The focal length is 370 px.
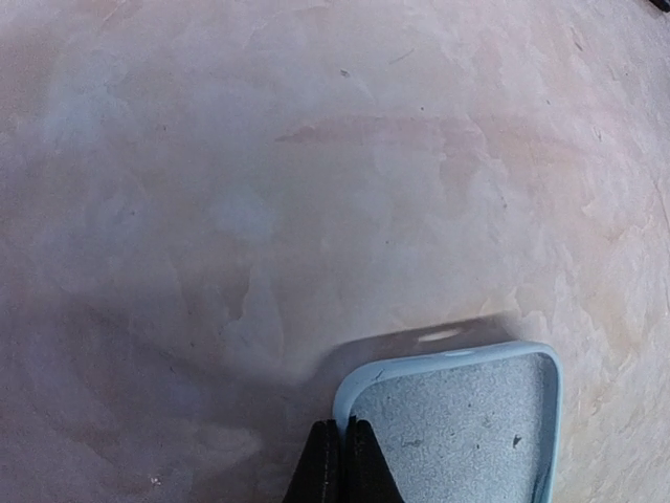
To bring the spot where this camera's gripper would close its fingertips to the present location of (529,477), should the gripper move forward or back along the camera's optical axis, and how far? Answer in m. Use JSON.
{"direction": "forward", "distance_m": 0.019}

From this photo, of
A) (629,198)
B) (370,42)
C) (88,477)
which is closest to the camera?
(88,477)

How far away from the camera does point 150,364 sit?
0.09m

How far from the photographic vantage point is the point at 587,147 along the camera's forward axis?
0.13 metres

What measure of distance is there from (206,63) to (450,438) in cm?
13.8

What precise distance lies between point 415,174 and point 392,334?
48 millimetres

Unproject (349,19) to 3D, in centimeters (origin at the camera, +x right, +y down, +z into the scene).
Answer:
(0.4, -7.9, 10.8)

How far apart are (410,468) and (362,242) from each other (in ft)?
0.24

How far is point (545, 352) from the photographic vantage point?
11.5cm

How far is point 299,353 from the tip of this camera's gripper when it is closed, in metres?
0.03

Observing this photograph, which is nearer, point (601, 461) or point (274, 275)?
point (274, 275)

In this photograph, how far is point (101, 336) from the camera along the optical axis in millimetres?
83

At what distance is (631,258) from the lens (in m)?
0.14

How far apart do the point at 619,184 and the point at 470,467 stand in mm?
143

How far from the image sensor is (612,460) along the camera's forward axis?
0.429ft

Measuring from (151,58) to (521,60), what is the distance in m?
0.14

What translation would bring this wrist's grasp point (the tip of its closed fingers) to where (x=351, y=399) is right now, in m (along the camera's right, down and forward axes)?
(0.003, -0.010, 0.002)

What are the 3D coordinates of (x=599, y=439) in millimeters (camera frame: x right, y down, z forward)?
(124, 88, 127)

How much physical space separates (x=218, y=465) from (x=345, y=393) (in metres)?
0.04

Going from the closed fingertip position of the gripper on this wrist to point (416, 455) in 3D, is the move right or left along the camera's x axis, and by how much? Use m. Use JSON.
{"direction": "right", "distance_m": 0.024}

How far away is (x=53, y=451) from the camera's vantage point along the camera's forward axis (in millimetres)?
75

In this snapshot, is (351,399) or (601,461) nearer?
(351,399)

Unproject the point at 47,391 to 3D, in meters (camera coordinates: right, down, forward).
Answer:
(-0.081, 0.039, 0.077)

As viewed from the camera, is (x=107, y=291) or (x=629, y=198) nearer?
(x=107, y=291)

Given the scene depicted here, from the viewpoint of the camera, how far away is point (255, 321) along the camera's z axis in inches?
3.71

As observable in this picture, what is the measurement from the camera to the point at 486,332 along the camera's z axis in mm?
112

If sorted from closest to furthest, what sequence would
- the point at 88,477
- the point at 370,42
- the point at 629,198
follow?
1. the point at 88,477
2. the point at 370,42
3. the point at 629,198
